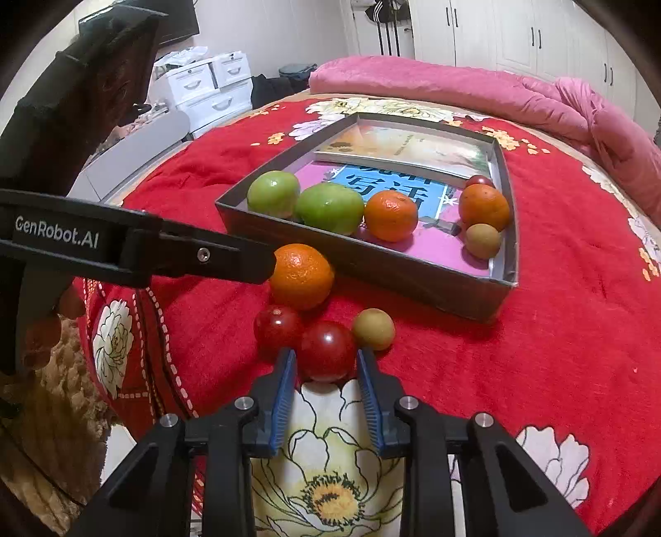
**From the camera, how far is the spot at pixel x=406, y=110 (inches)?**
Roughly 15.8 inches.

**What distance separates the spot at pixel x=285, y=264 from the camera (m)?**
Roughly 0.142 meters.

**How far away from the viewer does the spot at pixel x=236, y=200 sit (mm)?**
Roughly 208 millimeters.

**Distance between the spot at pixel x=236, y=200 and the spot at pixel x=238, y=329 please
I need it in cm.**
Roughly 12.1 centimeters.

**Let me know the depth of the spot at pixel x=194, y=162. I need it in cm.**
Roughly 33.6 centimeters.

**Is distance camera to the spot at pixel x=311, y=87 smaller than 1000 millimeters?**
Yes.

